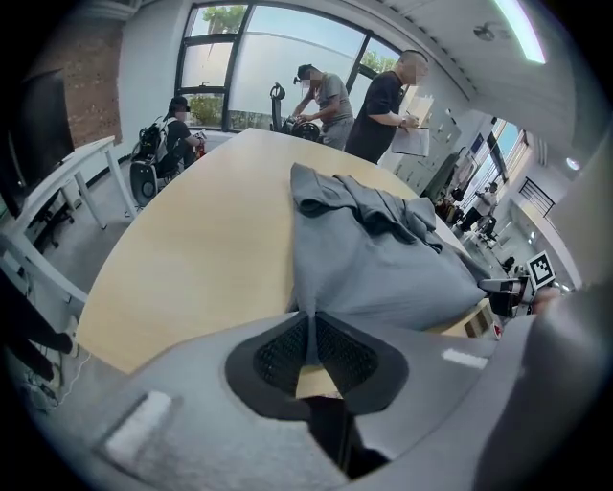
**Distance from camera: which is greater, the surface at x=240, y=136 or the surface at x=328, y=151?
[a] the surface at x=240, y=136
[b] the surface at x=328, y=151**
b

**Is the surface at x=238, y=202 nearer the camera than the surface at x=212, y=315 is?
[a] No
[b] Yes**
a

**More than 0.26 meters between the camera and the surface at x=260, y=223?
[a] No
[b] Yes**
a

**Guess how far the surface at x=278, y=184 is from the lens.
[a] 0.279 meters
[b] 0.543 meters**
a

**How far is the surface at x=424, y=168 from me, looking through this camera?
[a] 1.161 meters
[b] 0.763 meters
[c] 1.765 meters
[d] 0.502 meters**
c

